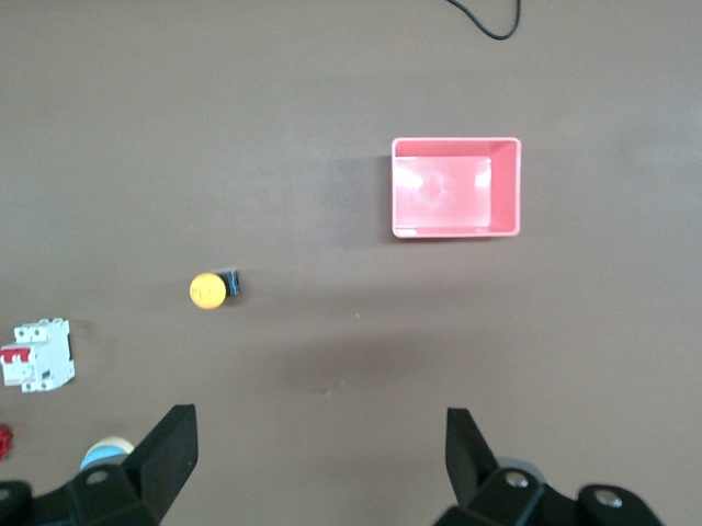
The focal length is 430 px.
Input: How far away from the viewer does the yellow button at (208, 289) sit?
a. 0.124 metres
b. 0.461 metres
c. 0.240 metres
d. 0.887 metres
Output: b. 0.461 metres
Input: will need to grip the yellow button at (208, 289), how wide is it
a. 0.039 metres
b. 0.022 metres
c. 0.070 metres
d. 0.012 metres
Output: a. 0.039 metres
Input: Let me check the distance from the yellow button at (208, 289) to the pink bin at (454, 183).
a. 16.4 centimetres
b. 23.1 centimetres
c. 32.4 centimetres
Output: c. 32.4 centimetres
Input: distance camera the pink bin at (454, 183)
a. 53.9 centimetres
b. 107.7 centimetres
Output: a. 53.9 centimetres
